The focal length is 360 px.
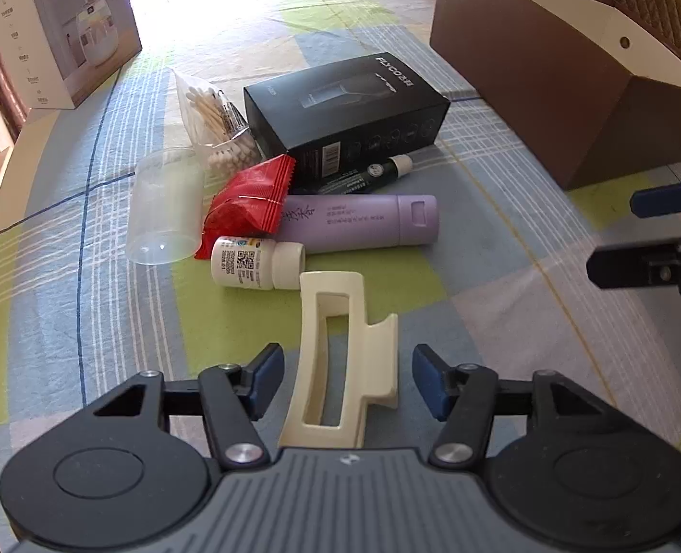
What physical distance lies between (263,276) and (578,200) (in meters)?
0.24

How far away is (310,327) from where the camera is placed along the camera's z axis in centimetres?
14.7

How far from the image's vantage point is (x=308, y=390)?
0.14 metres

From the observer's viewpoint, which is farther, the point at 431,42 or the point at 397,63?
the point at 431,42

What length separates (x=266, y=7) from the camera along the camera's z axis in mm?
385

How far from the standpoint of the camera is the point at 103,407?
71 millimetres

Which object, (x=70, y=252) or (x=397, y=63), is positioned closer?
(x=70, y=252)

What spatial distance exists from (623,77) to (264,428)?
28.3cm

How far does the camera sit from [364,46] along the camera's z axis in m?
0.33

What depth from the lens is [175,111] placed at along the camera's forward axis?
10.54 inches

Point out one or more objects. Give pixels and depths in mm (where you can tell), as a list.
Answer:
- cream hair clip [340,359]
- black box [347,110]: 207 mm
- checked tablecloth [477,266]: 201 mm

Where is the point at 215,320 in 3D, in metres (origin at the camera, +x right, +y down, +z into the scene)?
(-0.066, 0.024, 0.181)

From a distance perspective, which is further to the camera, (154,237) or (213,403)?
(154,237)

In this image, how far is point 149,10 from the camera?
41.2cm

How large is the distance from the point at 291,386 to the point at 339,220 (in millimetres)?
89

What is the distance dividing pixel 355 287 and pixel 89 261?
179mm

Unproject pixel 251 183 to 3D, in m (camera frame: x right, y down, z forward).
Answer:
(-0.047, -0.049, 0.181)

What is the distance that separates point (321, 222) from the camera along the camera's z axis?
0.19 meters
